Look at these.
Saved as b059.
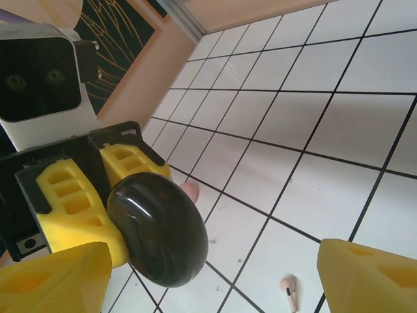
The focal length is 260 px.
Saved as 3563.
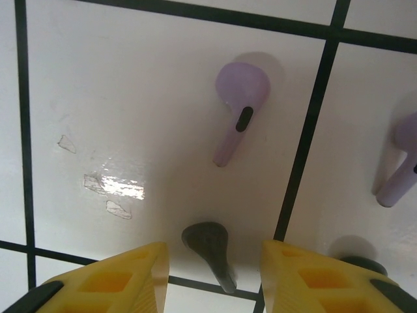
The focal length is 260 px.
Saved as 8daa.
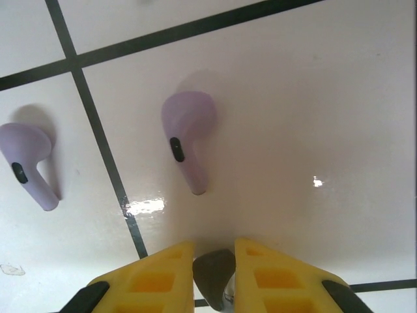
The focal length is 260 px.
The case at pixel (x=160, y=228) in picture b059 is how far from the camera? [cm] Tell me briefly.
Approximately 8.8 centimetres.
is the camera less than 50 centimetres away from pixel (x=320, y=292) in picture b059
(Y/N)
Y.
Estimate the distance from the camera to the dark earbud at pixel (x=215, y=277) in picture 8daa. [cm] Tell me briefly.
Close to 8.9 centimetres.
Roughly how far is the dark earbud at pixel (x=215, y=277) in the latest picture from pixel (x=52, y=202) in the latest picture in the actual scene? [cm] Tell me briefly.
About 6.5 centimetres, straight-line.
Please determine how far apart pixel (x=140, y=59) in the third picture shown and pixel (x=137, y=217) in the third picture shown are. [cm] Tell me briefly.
It's about 5.6 centimetres.
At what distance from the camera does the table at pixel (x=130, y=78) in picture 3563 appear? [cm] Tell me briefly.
About 8.6 centimetres from the camera.
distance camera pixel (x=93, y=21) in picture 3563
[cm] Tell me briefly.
8.2 centimetres or so.
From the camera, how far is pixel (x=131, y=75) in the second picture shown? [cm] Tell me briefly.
Roughly 8.5 centimetres from the viewpoint.
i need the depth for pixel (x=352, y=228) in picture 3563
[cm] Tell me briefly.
It's 9.3 centimetres away.
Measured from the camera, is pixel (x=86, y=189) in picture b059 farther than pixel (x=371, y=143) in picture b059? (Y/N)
N.
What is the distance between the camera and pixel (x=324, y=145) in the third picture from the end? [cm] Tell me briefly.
It's roughly 33.7 centimetres from the lens.
